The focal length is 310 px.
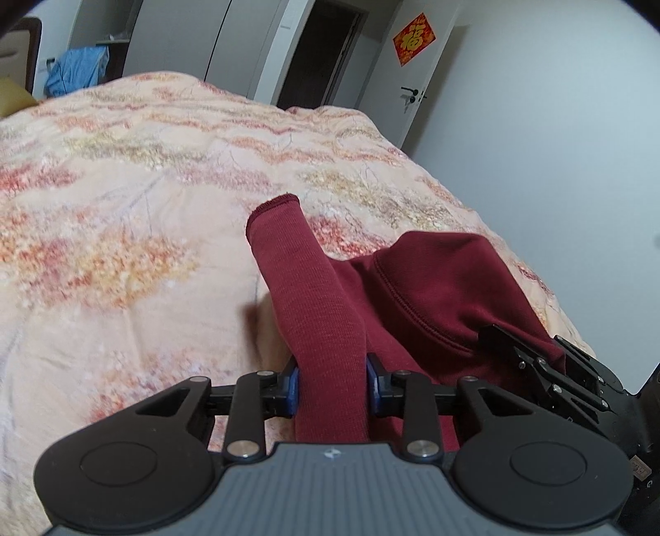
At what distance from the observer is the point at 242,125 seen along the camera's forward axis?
0.833 metres

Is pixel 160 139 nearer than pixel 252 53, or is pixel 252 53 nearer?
pixel 160 139

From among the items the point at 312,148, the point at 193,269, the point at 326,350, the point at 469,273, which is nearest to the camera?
the point at 326,350

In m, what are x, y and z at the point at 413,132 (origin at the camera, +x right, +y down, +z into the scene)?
(0.746, -1.432, 2.543)

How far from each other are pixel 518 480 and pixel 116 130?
2.633 ft

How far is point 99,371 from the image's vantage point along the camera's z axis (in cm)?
16.0

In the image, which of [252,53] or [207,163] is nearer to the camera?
[207,163]

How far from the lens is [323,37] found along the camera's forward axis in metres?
3.216

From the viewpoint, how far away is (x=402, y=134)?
6.992 feet

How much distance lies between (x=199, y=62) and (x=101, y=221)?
267.3cm

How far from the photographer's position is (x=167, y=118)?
0.684 m

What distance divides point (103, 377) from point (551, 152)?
2007 mm

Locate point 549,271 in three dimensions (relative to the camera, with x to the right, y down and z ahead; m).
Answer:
(1.179, -0.076, 1.371)

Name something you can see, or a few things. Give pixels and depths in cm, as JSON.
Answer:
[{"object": "bed", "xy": [123, 248], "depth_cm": 25.8}, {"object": "sleeve", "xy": [305, 297], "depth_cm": 15.2}]

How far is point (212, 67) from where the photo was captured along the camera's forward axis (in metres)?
2.022

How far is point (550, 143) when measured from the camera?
4.292 ft

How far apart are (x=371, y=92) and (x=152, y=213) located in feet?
9.335

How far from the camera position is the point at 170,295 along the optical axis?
0.239 metres
